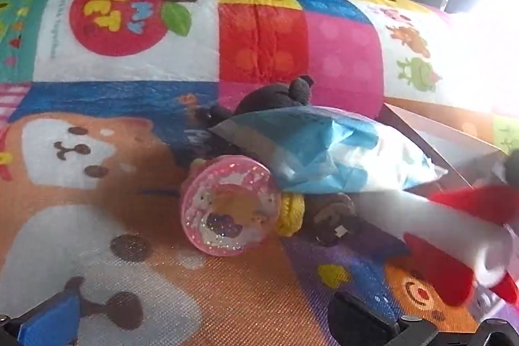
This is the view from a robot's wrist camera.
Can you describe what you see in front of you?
A small pile of objects sits on a colourful mat printed with cartoon animals. There is a round pink glittery item, a blue and white plastic packet, something dark behind them, and a white and red object on the right beside an open box. Bright light comes in from the upper right, and parts of your gripper show along the bottom edge.
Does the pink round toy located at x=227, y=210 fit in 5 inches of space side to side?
yes
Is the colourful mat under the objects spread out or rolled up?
Spread out
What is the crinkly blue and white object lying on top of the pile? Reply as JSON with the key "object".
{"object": "plastic packet"}
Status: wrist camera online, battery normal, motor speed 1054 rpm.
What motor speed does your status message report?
The reported motor speed is 1054 rpm.
